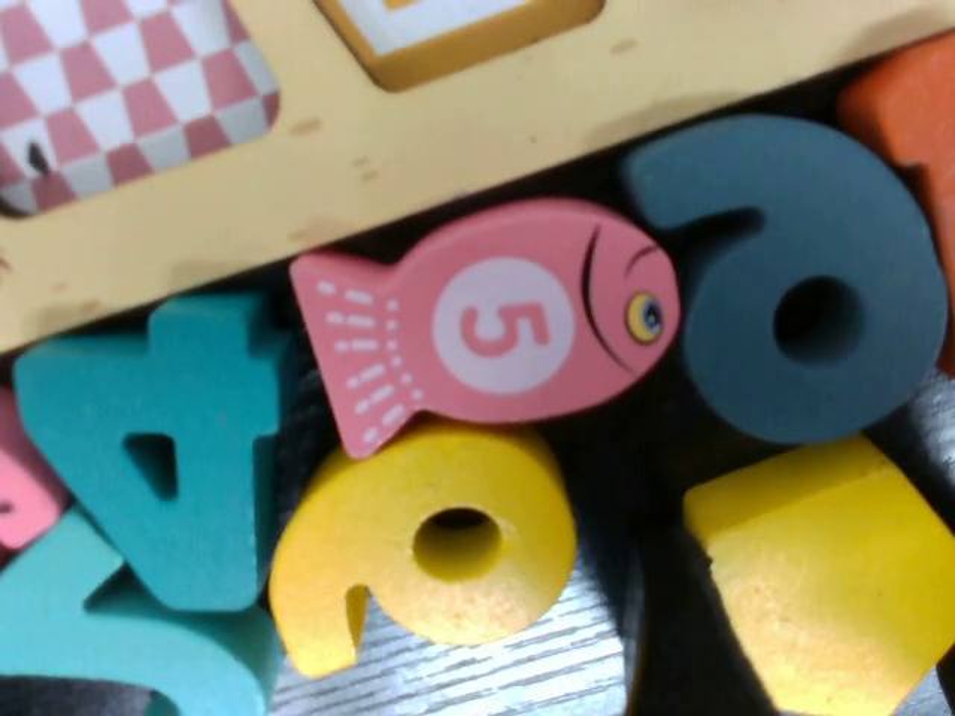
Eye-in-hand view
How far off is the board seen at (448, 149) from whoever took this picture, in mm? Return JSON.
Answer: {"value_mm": 96}
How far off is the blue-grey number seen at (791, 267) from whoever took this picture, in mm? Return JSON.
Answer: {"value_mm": 97}
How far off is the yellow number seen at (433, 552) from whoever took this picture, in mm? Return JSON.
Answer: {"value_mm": 111}
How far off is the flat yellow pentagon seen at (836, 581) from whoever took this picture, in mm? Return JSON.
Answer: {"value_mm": 108}
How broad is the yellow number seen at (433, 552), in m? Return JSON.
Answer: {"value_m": 0.036}
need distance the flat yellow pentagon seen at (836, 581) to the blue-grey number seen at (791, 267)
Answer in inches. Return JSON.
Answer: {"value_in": 1.5}
